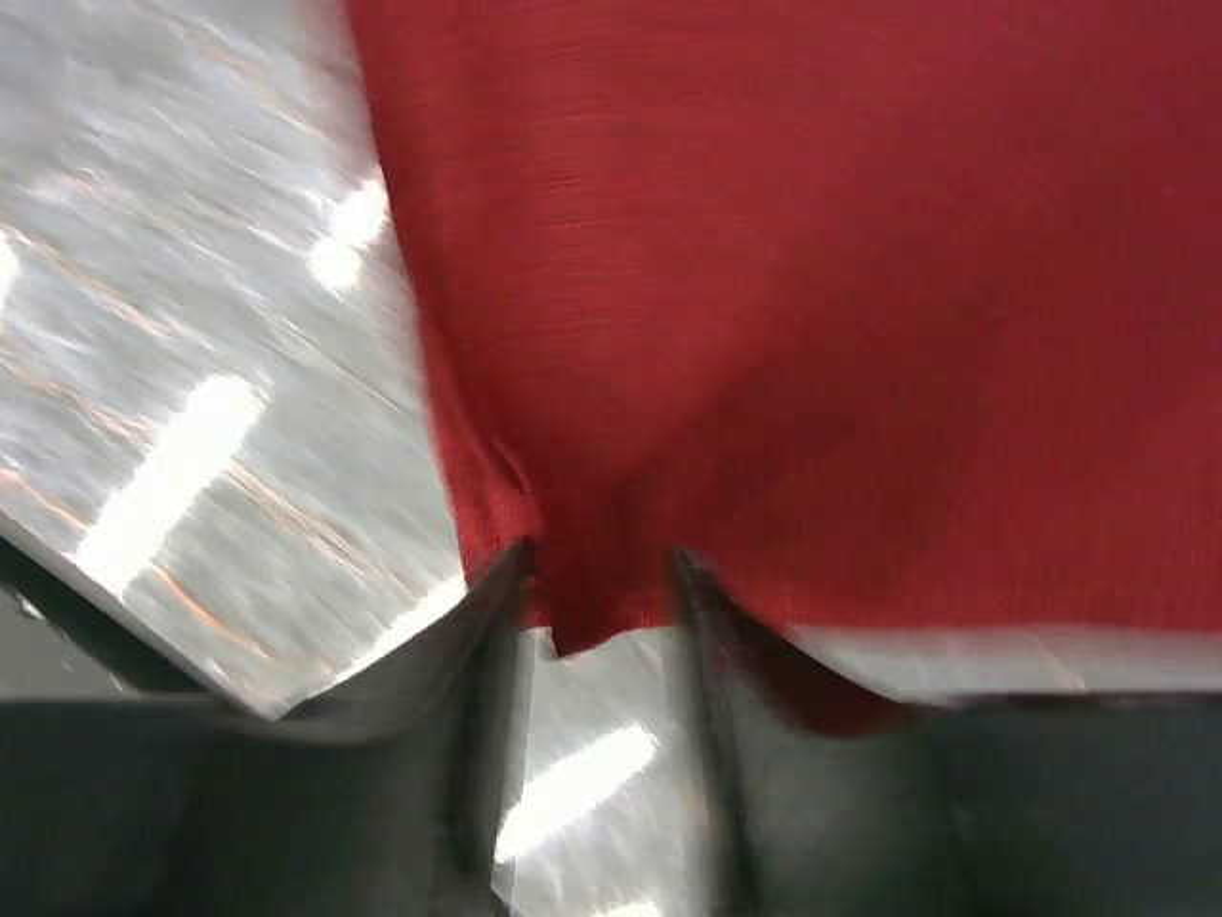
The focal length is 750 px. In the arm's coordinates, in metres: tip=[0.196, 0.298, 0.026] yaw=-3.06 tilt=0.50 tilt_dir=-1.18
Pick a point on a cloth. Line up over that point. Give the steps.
Cloth: pixel (825, 295)
Going straight down, the gripper lands at: (607, 536)
Error right in the picture ≈ 0.040 m
Error up in the picture ≈ 0.052 m
Picture right, in the arm's axes = (cos(yaw), sin(yaw)) = (cos(-3.06), sin(-3.06)) = (-0.997, -0.082)
Picture up, in the arm's axes = (-sin(yaw), cos(yaw)) = (0.082, -0.997)
Move = error right × picture right + error up × picture up = 0.040 × (-0.997, -0.082) + 0.052 × (0.082, -0.997) = (-0.036, -0.055) m
Goal = tip + move = (0.196, 0.298) + (-0.036, -0.055) = (0.160, 0.243) m
Distance to move = √((-0.036)² + (-0.055)²) = 0.066 m
Lined up to begin with (within 0.02 m)? 0.066 ≥ 0.02, so no
